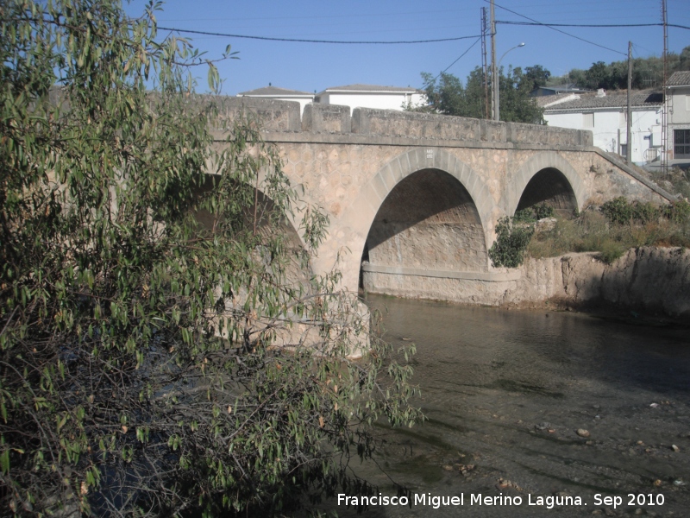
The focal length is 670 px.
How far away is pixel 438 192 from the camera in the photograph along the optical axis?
13148 millimetres

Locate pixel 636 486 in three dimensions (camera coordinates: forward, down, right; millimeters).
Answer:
(6094, 2076, 2659)

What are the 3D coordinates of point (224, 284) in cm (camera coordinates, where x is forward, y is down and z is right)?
(397, 15, -72)

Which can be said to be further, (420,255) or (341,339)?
(420,255)

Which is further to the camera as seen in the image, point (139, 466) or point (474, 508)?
point (474, 508)

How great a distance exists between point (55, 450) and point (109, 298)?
83cm

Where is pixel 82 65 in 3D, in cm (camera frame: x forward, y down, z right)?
(380, -110, -149)

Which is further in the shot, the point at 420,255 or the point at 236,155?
the point at 420,255

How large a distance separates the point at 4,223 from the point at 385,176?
729 centimetres

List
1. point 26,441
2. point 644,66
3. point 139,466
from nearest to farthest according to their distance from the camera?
point 26,441 → point 139,466 → point 644,66

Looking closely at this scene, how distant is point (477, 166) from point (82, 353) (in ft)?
33.6

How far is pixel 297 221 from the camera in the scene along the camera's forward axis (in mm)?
8734

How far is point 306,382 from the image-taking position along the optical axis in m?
4.38

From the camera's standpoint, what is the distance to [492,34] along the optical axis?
1798cm

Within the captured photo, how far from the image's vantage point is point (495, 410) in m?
8.16

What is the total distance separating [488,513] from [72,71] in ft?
15.3

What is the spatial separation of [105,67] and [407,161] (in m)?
7.28

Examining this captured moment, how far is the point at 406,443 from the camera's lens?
23.5 ft

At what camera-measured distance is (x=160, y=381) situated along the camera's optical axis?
4141mm

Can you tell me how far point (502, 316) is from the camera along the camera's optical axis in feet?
43.8

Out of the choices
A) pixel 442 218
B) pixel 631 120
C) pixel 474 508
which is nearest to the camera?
pixel 474 508

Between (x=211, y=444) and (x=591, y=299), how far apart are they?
11.2 m

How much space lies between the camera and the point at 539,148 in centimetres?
1512
